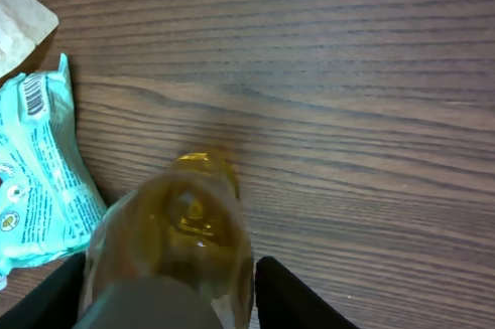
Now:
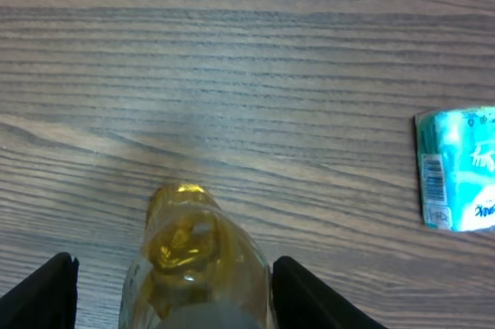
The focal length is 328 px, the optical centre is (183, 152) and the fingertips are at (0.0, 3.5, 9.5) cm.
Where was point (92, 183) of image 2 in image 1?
[223, 143]
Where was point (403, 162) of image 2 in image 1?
out of view
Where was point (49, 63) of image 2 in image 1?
[177, 20]
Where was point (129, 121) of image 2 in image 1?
[267, 74]
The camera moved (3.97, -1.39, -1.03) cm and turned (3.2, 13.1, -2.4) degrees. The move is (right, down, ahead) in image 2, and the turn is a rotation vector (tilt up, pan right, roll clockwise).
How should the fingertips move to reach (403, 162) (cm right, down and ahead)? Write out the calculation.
Match in image 1: out of view, so can't triangulate
Depth by eye ~ 22.0 cm
Right of the camera ~ 15.0 cm
Down from the camera ~ 0.7 cm
From the fingertips = (right, down, depth) - fingertips = (15.0, 0.7, 22.0) - (0.0, 3.5, 9.5) = (15.0, -2.8, 12.5) cm
Between the fingers? no
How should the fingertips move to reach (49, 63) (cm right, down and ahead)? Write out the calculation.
Match in image 1: (177, 20)
Lens distortion: small
Corrected for the turn = (177, 20) rotated by (-3.2, -13.1, 2.4) degrees = (107, 36)
Parallax in x = 107 - 49 = 58 px
Pixels from centre = 107 - 183 = -76 px
Depth = (focal length * move right - pixels from centre * move ahead) / parallax = (328 * 3.97 - (-76) * (-1.03)) / 58 = (1302.16 - 78.28) / 58 = 1223.88 / 58 = 21.1 cm
Right of the camera = (x - centre x) * depth / focal length = (49 - 183) * 21.1 / 328 = -8.6 cm
Down from the camera = (y - centre y) * depth / focal length = (63 - 152) * 21.1 / 328 = -5.7 cm
From the fingertips = (right, down, depth) - fingertips = (-8.6, -5.7, 21.1) - (0.0, 3.5, 9.5) = (-8.6, -9.2, 11.6) cm
Between the fingers? no
